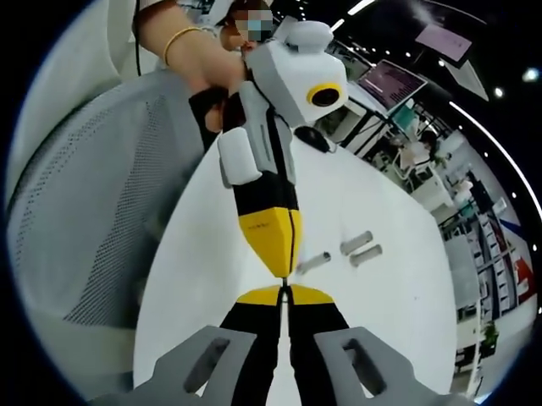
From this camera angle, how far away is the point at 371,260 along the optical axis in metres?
0.337

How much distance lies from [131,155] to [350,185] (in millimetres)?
473

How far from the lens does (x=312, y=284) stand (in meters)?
0.251

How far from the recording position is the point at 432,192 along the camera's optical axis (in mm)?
2381

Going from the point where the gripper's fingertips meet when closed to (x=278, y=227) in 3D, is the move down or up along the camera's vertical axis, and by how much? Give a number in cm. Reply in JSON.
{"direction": "up", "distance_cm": 5.0}

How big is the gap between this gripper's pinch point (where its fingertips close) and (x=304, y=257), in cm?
15.1

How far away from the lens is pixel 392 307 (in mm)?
292

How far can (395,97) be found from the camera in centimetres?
47.7

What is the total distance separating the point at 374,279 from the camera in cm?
31.3

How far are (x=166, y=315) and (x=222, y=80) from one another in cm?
24.2

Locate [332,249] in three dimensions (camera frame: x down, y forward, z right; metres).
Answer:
(0.078, 0.306, 0.094)

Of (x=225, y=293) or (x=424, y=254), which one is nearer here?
(x=225, y=293)

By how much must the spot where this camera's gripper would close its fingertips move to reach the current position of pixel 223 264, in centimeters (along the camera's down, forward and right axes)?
(1.2, 8.8, -7.5)

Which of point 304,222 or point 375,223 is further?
point 375,223

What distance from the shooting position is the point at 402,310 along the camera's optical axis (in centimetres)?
29.9

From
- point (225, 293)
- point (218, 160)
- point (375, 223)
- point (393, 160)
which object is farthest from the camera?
point (393, 160)

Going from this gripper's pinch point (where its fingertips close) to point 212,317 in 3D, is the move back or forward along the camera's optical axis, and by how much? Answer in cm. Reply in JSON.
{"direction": "forward", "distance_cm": 4.4}

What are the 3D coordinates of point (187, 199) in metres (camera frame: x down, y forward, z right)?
(-0.011, 0.237, -0.134)

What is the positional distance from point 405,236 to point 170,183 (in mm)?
627

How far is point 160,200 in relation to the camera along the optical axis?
214mm

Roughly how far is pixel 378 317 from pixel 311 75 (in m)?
0.392

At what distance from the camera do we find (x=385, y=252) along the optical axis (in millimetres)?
376

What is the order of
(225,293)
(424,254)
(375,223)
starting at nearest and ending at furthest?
1. (225,293)
2. (375,223)
3. (424,254)

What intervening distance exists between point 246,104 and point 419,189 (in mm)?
3776

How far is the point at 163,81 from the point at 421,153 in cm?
242.8

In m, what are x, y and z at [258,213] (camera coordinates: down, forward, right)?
(0.004, 0.101, -0.012)

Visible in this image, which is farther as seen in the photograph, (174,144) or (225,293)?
(174,144)
